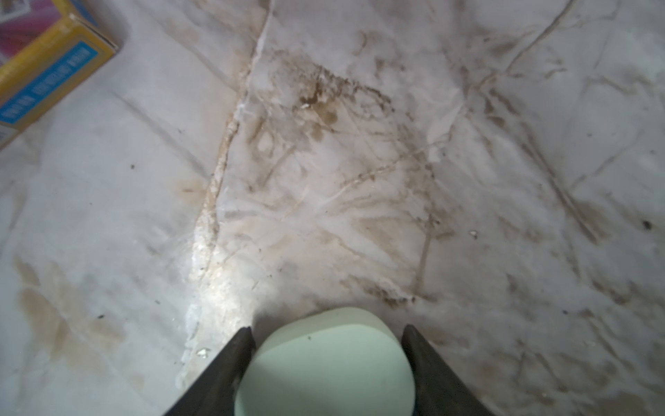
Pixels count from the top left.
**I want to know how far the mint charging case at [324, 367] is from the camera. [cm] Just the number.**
7.5

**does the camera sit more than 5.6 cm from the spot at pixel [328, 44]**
Yes.

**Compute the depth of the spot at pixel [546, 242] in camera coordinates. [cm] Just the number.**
10.2

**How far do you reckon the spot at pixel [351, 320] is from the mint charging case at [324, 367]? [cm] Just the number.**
1.6

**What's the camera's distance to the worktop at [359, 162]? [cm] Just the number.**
10.5

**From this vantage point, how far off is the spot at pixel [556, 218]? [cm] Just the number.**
10.3

